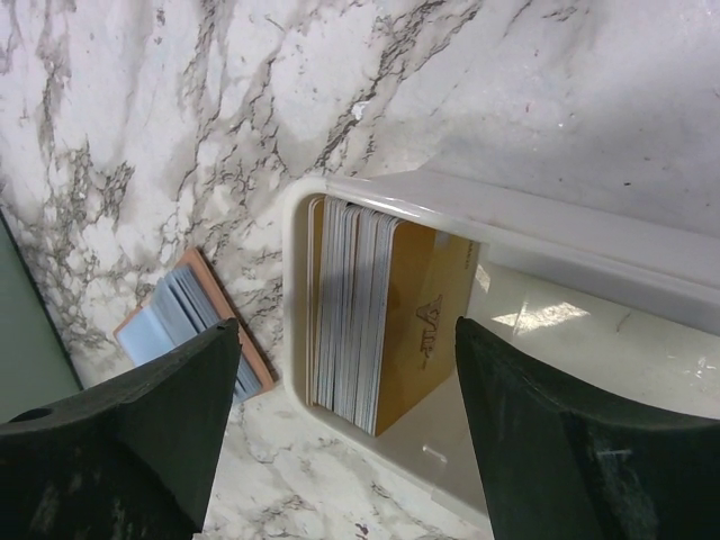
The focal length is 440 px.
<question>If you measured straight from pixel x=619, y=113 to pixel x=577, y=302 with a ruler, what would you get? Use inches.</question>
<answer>2.5</answer>
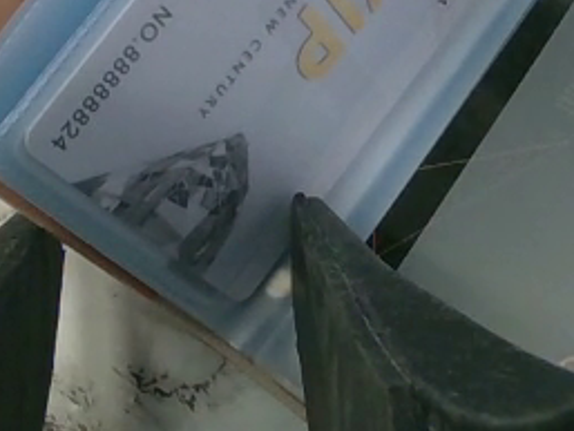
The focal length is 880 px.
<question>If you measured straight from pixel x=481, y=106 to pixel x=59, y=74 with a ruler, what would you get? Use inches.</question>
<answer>2.9</answer>
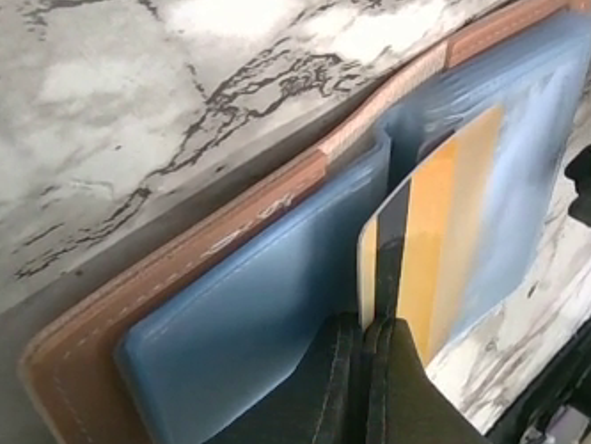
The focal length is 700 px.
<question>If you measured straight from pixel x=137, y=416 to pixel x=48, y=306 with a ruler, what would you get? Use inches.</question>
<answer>1.0</answer>
